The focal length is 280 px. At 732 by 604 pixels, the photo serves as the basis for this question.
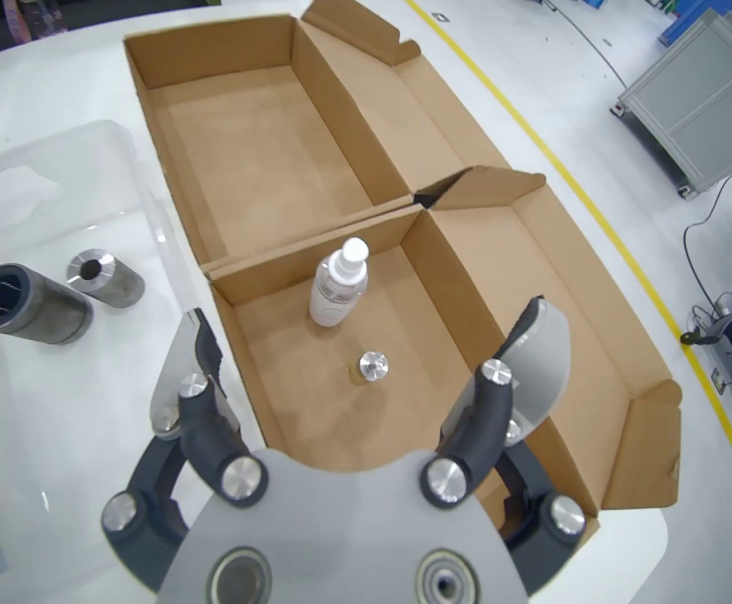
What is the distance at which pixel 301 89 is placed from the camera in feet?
1.27

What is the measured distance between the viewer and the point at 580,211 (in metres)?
1.43

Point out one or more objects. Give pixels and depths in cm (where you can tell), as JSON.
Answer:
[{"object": "white spray bottle", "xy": [337, 285], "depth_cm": 19.0}, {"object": "bright metal sleeve", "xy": [106, 278], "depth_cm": 21.6}, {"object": "clear bin", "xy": [113, 148]}]

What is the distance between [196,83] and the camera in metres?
0.36

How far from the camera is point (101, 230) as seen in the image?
10.80 inches

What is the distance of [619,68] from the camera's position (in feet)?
8.35

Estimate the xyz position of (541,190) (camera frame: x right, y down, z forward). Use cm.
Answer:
(28.1, -15.1, 39.3)

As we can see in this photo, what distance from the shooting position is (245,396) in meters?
0.25

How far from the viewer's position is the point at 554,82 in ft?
6.34

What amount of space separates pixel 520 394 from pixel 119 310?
32.7 centimetres

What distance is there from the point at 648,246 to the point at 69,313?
95.94 inches

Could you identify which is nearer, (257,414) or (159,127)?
(257,414)

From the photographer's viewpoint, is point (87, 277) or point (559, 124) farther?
point (559, 124)

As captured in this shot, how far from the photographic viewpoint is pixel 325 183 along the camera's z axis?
0.34 m

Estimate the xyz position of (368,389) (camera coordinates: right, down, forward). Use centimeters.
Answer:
(1.3, 9.9, 27.4)

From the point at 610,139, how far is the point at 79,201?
114.28 inches

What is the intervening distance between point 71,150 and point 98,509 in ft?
0.97

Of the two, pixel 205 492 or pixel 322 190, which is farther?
pixel 322 190
